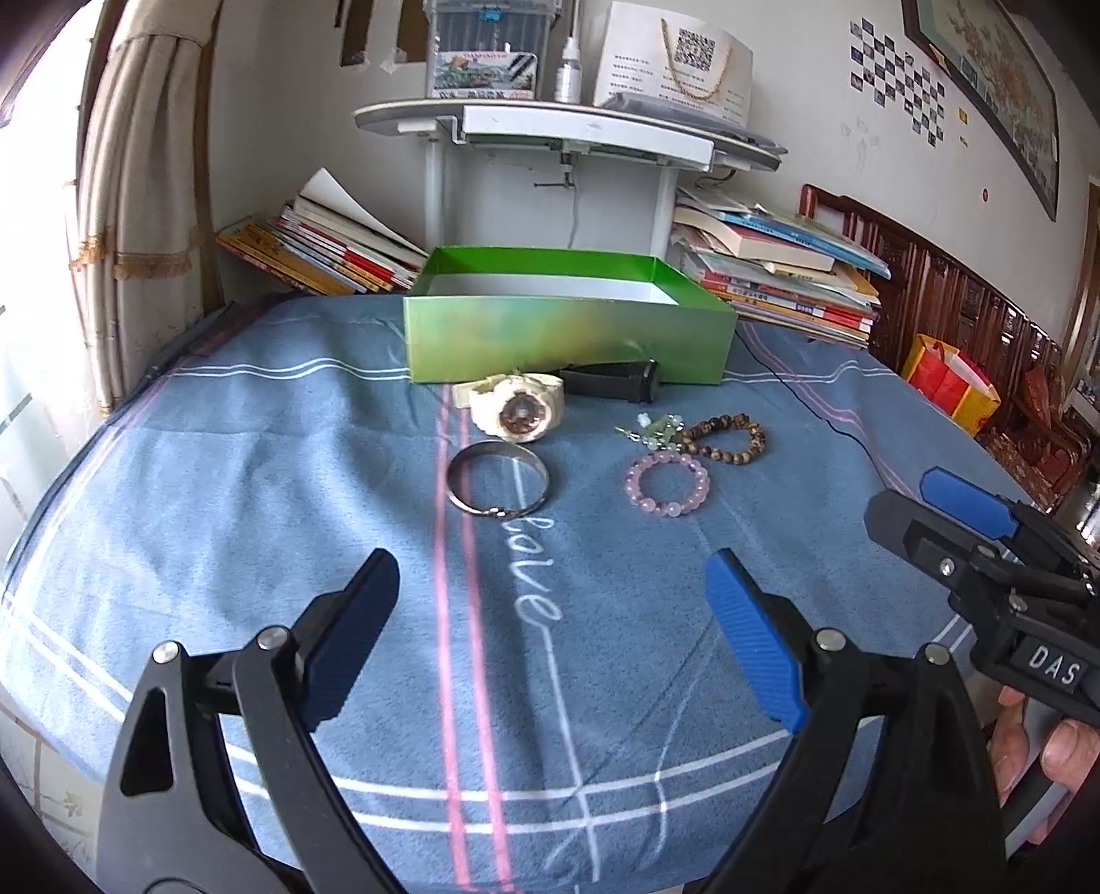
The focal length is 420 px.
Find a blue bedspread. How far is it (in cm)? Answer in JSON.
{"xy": [551, 718], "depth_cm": 13.5}
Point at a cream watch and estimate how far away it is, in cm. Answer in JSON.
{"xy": [517, 408], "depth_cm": 26.3}
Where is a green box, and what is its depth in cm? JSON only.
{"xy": [482, 311], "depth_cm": 29.6}
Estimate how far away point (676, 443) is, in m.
0.280
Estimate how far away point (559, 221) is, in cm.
62.2
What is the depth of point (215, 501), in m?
0.198
